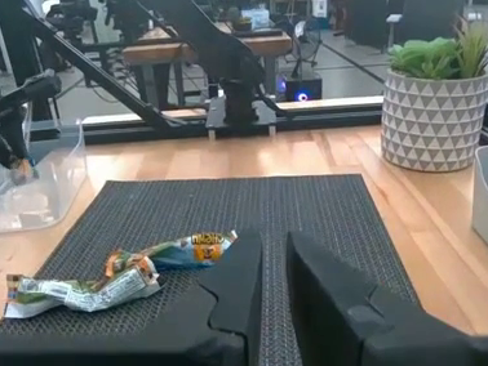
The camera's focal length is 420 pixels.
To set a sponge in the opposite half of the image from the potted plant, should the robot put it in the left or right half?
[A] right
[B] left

[B]

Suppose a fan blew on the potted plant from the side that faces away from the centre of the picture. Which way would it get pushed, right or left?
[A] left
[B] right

[A]

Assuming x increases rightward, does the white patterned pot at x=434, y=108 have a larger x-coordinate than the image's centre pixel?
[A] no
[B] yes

[B]

